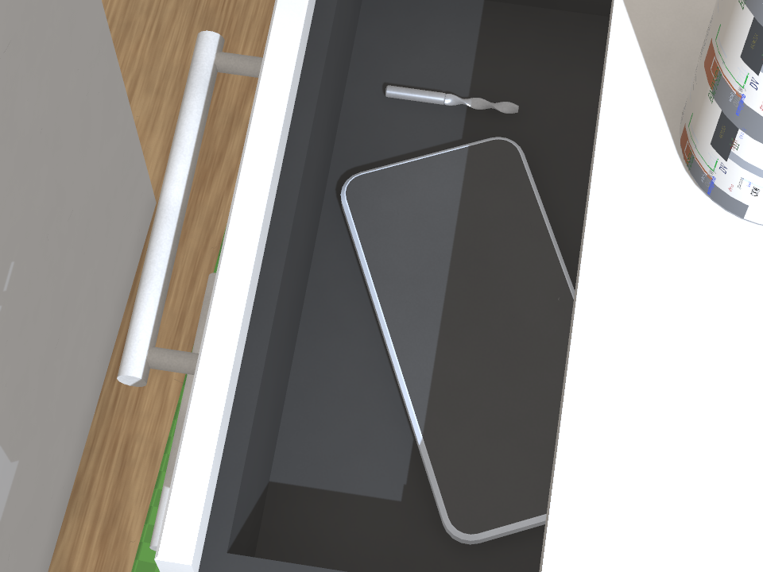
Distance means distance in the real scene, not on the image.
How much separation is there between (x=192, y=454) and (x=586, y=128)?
0.803 ft

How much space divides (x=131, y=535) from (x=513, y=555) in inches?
57.68

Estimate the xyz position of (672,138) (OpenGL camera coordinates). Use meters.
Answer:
(0.098, 0.050, -0.604)

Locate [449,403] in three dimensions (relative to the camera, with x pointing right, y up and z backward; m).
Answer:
(0.026, -0.045, -0.679)

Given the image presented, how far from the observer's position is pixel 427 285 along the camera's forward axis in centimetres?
69.9

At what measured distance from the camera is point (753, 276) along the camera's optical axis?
1.913ft

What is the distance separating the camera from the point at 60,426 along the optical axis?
1987 mm

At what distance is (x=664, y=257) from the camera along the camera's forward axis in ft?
1.922

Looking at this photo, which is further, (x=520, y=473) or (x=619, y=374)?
(x=520, y=473)

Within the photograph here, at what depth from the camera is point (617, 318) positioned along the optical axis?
1.894 feet

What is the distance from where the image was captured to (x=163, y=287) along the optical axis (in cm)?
65.3

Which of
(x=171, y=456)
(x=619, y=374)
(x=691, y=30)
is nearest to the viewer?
(x=619, y=374)

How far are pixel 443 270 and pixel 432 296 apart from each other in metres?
0.012

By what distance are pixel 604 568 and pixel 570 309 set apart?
0.169m

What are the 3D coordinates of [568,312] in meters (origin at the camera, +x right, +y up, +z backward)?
(0.073, -0.010, -0.694)

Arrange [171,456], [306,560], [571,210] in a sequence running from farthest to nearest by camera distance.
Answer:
[171,456] → [571,210] → [306,560]

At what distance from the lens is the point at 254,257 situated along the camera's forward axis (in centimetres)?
60.9

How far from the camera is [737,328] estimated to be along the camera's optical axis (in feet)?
1.888

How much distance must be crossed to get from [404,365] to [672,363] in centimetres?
14.2

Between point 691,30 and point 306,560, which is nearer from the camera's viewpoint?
point 691,30

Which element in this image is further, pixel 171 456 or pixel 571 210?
pixel 171 456

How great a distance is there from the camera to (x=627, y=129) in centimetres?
60.5

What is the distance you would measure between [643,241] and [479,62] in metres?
0.185
